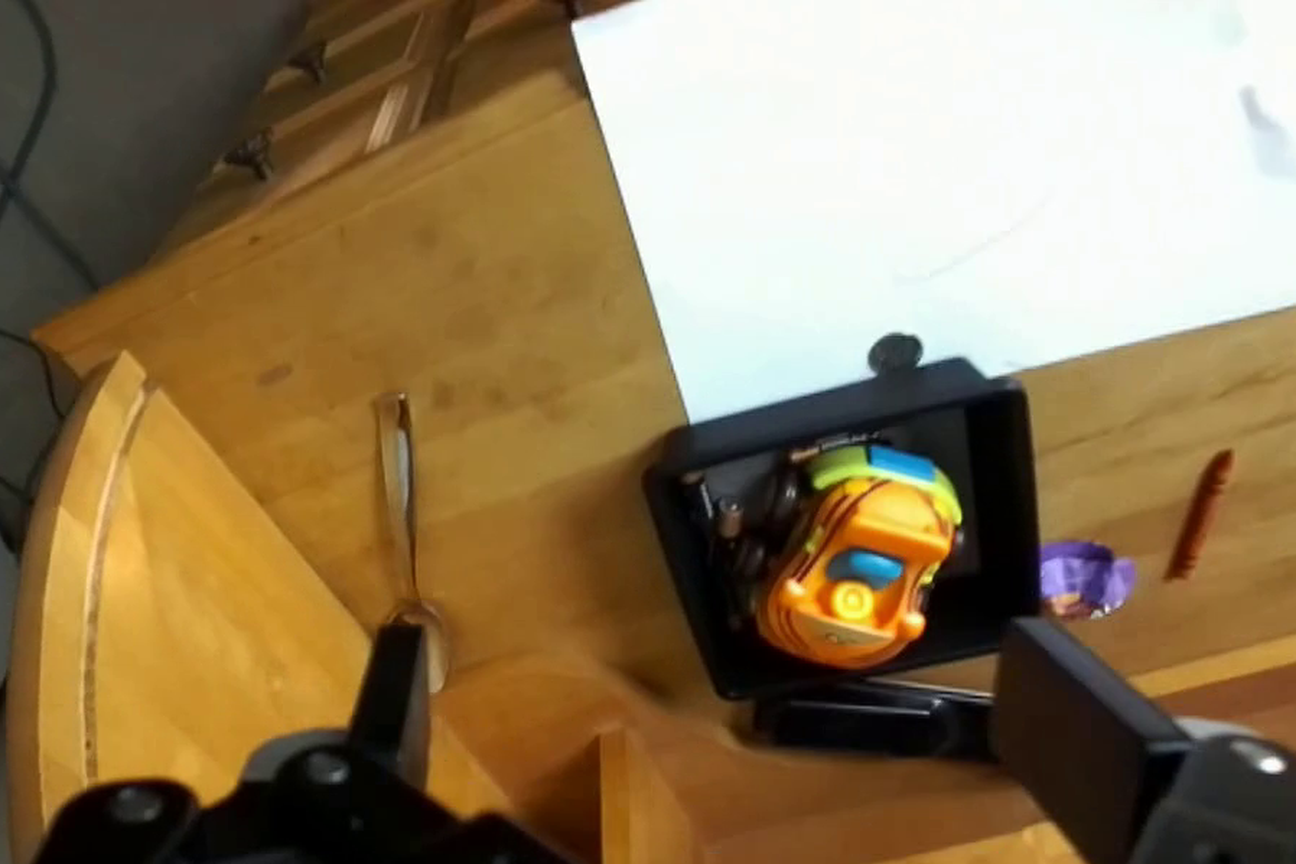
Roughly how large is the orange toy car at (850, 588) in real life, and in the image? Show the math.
Physical size ≈ 11.1 cm
Endpoints: (823, 663), (900, 452)
Size in pixels = sqrt((900 - 823)^2 + (663 - 452)^2) = 225 px
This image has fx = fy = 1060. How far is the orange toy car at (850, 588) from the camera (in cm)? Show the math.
Depth = focal length * physical size / size in pixels = 1060 * 11.1 / 225 = 52.3 cm
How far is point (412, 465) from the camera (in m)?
0.562
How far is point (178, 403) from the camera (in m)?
0.547
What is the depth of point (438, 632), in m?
0.630
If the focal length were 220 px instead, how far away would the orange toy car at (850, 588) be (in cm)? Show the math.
Depth = focal length * physical size / size in pixels = 220 * 11.1 / 225 = 10.9 cm
